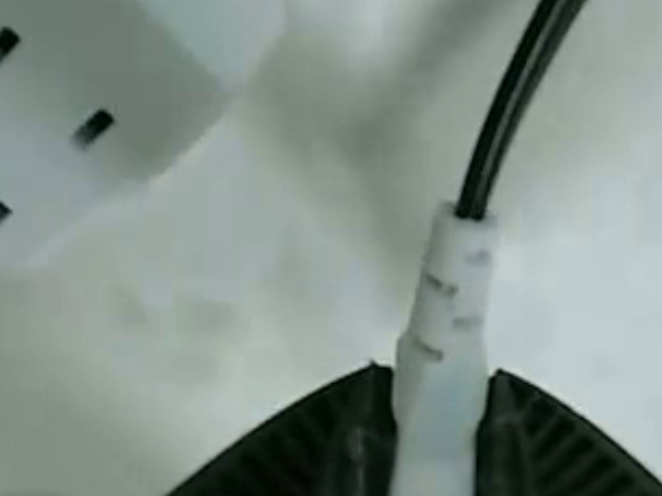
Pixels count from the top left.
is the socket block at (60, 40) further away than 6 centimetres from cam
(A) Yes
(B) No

(A)

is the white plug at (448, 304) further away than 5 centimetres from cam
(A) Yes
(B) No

(A)

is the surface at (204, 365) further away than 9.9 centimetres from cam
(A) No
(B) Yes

(B)

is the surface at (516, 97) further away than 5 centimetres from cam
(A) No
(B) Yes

(B)

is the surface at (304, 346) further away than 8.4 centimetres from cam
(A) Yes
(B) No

(A)

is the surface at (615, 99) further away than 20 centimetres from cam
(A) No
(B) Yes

(A)

